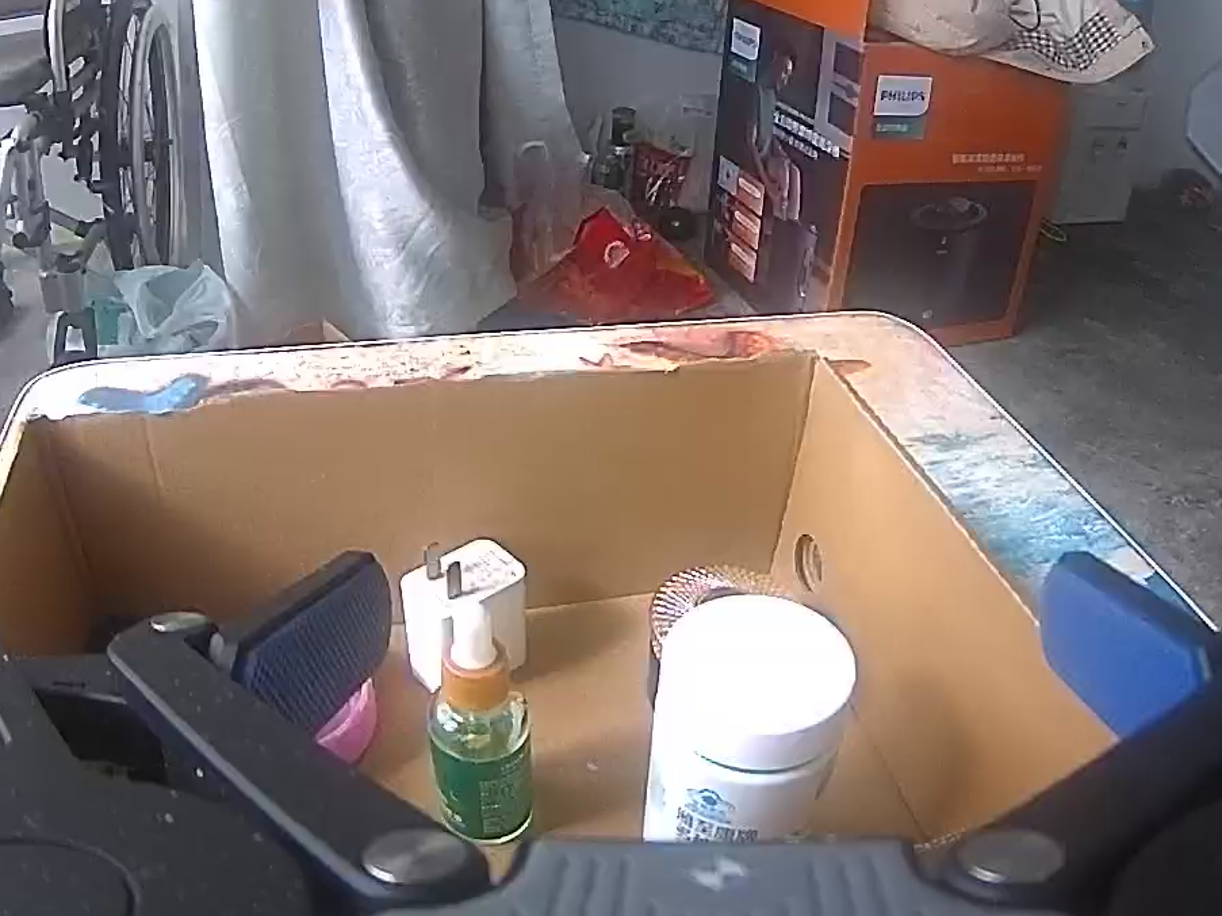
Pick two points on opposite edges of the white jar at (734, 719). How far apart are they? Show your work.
Real size: about 5.2 cm
Edges: (652, 712), (847, 729)
Size in the image = sqrt((847 - 652)^2 + (729 - 712)^2) = 196 px
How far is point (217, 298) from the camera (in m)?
1.277
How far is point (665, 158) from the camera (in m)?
2.116
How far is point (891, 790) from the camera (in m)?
0.349
